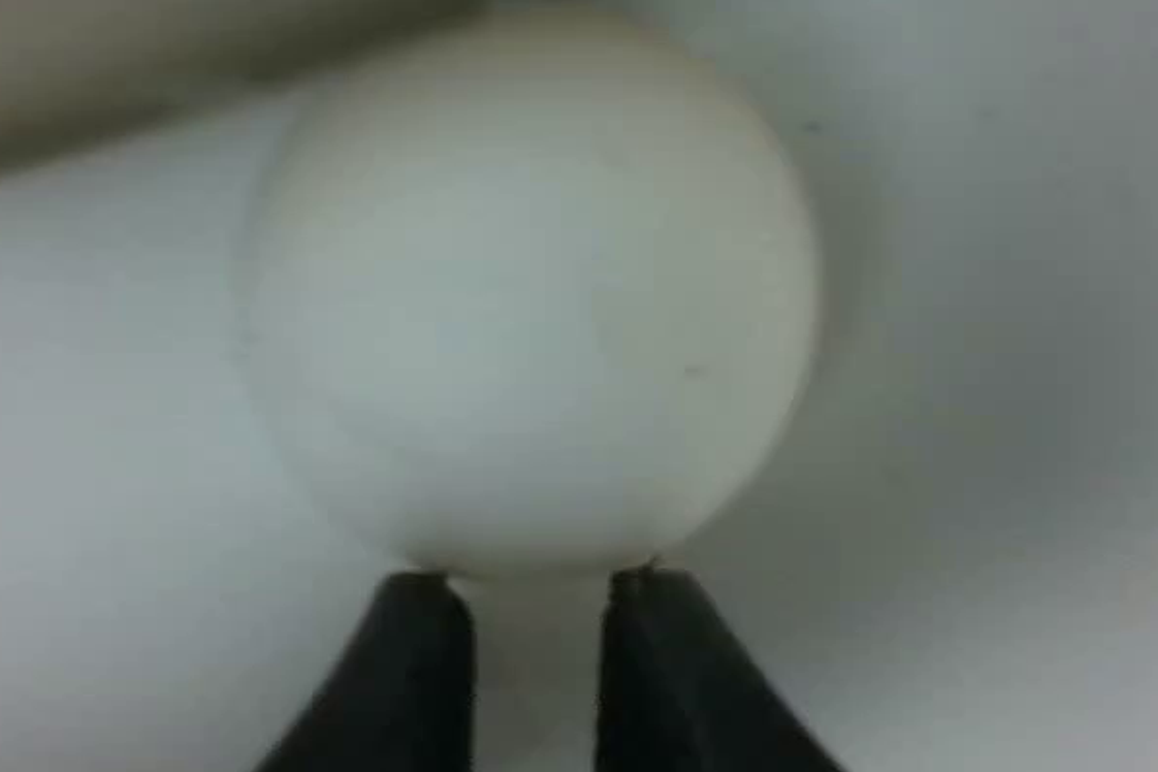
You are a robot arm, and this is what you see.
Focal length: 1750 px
The real width of the ball at (528,270) is roughly 4.6 centimeters.
The z-distance from the camera to the ball at (528,270) is 14.0 centimeters.
